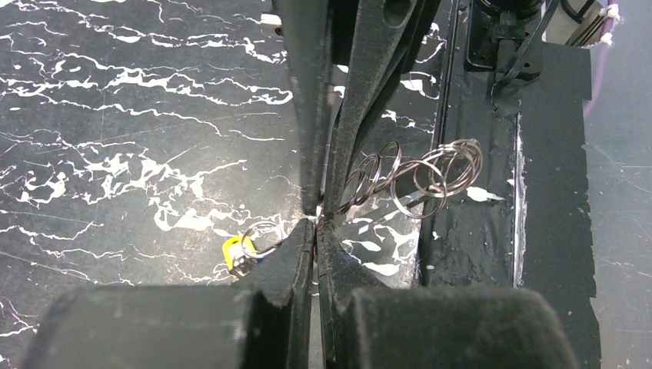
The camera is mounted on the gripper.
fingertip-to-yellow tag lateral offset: Left: 3 inches.
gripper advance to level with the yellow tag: 2 inches.
